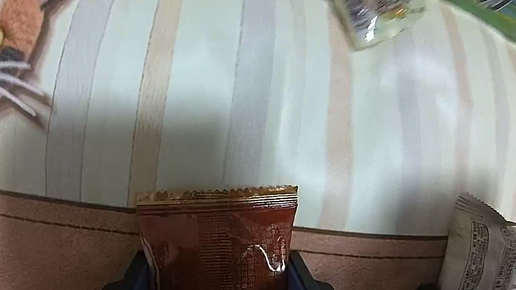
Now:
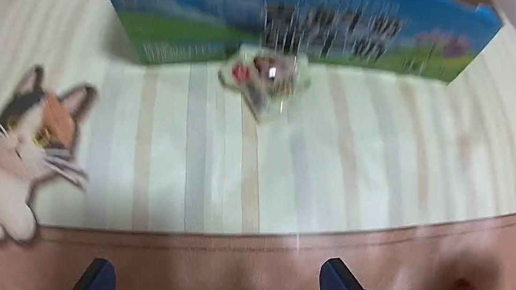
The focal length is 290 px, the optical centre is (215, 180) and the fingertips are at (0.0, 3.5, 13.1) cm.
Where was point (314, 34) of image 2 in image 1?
out of view
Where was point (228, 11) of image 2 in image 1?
out of view
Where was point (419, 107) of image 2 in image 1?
out of view
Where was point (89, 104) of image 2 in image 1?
out of view
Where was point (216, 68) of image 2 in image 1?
out of view
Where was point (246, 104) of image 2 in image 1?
[336, 16]
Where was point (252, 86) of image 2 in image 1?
out of view
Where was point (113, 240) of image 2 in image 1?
[92, 218]
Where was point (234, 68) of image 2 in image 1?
out of view
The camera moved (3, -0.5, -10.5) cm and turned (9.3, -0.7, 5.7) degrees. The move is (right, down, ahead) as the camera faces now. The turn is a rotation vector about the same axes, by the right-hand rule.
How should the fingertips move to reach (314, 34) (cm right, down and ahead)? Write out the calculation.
Same point in image 1: out of view, so can't triangulate
Depth by eye ~ 20.0 cm
Right of the camera ~ 7.9 cm
Down from the camera ~ -11.6 cm
From the fingertips = (right, down, depth) - fingertips = (7.9, -11.6, 20.0) - (0.0, 3.5, 13.1) = (7.9, -15.1, 6.9) cm
If I closed now, would that point be between the fingertips? no
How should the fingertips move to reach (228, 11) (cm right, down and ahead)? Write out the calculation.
Same point in image 1: out of view, so can't triangulate
Depth by eye ~ 18.2 cm
Right of the camera ~ 1.0 cm
Down from the camera ~ -12.1 cm
From the fingertips = (right, down, depth) - fingertips = (1.0, -12.1, 18.2) - (0.0, 3.5, 13.1) = (1.0, -15.6, 5.1) cm
If I closed now, would that point be between the fingertips? no
